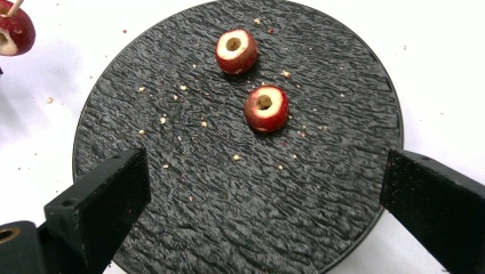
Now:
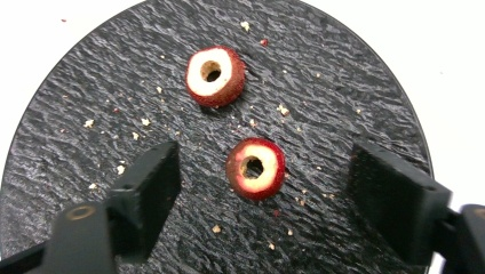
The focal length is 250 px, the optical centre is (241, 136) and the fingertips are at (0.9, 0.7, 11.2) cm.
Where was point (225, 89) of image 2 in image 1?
[244, 54]
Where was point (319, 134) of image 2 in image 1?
[314, 89]
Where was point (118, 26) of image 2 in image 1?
[167, 26]
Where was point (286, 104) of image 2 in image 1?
[288, 70]
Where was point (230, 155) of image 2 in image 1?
[247, 97]
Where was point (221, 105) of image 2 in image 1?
[240, 71]
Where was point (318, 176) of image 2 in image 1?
[315, 115]
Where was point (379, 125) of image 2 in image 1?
[356, 74]
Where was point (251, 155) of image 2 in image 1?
[262, 95]
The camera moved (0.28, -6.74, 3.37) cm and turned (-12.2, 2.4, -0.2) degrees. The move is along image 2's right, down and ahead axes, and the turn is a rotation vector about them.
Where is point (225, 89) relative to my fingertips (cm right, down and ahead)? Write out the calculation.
In image 1: (244, 54)
Lens distortion: small
Without the rotation = (244, 54) rotated by (12.2, -2.4, 0.2) degrees = (234, -10)
Shift in y = -10 - 89 = -99 px
Pixels from centre = -10 - 136 = -146 px
Depth = (focal length * move down - pixels from centre * move ahead) / shift = (250 * (-6.74) - (-146) * 3.37) / (-99) = (-1685 - (-492.02)) / (-99) = -1192.98 / (-99) = 12.1 cm
Right of the camera = (x - centre x) * depth / focal length = (225 - 241) * 12.1 / 250 = -0.8 cm
Down from the camera = (y - centre y) * depth / focal length = (89 - 136) * 12.1 / 250 = -2.3 cm
Offset = (right, down, depth) - fingertips = (-0.8, -2.3, 12.1) - (0.9, 0.7, 11.2) = (-1.7, -3.0, 0.9) cm
Would closing now pinch that exact spot? no
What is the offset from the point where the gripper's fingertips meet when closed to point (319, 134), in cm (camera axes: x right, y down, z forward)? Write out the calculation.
In image 1: (314, 89)
Lens distortion: small
Without the rotation = (314, 89) rotated by (12.2, -2.4, 0.2) degrees = (307, 32)
Shift in y = 32 - 134 = -102 px
Pixels from centre = 32 - 136 = -104 px
Depth = (focal length * move down - pixels from centre * move ahead) / shift = (250 * (-6.74) - (-104) * 3.37) / (-102) = (-1685 - (-350.48)) / (-102) = -1334.52 / (-102) = 13.1 cm
Right of the camera = (x - centre x) * depth / focal length = (319 - 241) * 13.1 / 250 = 4.1 cm
Down from the camera = (y - centre y) * depth / focal length = (134 - 136) * 13.1 / 250 = -0.1 cm
Offset = (right, down, depth) - fingertips = (4.1, -0.1, 13.1) - (0.9, 0.7, 11.2) = (3.2, -0.8, 1.9) cm
Would closing now pinch that exact spot? no
